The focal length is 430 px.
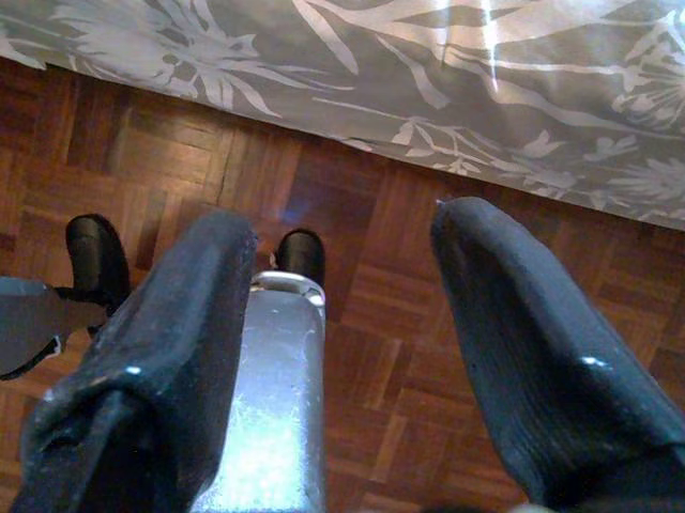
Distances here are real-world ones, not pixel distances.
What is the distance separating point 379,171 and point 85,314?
42.4cm

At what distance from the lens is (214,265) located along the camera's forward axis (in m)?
0.070

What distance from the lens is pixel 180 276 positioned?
66 mm

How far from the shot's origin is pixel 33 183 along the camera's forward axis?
0.640 m

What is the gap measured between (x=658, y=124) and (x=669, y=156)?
0.055 meters

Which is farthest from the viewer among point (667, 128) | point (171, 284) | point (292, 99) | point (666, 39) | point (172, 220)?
point (172, 220)

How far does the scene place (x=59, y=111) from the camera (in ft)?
2.027

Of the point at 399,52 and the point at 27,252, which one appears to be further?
the point at 27,252

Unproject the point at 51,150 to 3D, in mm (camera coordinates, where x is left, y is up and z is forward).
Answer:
(422, 153, 629)

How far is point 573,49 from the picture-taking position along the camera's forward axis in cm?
23.4

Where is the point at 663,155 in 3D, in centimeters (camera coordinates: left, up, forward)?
(-23.7, 7.3, 31.2)

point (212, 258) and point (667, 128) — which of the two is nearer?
point (212, 258)

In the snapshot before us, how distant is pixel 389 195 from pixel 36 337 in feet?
1.511

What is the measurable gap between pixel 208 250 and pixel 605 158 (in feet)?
1.176

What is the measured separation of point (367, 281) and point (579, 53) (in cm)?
46.8

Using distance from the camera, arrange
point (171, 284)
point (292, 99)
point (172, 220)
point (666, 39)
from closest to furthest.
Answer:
point (171, 284) → point (666, 39) → point (292, 99) → point (172, 220)

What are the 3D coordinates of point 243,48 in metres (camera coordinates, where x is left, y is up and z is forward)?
(0.066, 0.142, 0.295)

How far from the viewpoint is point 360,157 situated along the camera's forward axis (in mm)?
627

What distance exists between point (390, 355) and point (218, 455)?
64.7 centimetres

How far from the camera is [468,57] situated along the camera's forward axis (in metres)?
0.248

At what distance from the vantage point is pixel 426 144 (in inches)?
15.75

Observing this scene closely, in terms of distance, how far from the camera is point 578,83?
0.252 metres

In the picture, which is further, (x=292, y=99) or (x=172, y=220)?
(x=172, y=220)
